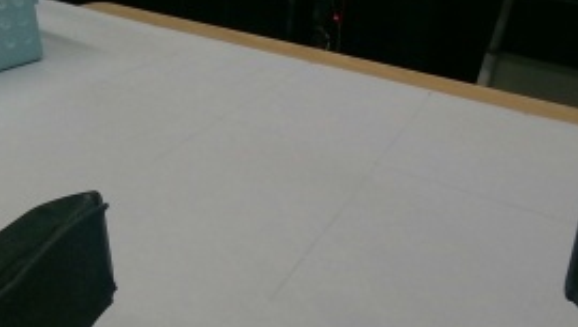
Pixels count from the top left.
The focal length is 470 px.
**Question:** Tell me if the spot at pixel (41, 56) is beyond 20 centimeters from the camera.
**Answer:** Yes.

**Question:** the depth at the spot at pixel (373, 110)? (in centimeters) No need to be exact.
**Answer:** Approx. 37 centimeters.

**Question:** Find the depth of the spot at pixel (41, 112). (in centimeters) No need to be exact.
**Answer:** Approx. 33 centimeters.

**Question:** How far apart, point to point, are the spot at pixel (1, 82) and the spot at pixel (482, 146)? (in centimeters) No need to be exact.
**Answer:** Approx. 37 centimeters.

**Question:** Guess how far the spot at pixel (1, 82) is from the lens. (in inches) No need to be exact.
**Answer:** Approx. 14 inches.

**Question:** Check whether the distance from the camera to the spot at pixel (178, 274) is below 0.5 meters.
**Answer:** Yes.

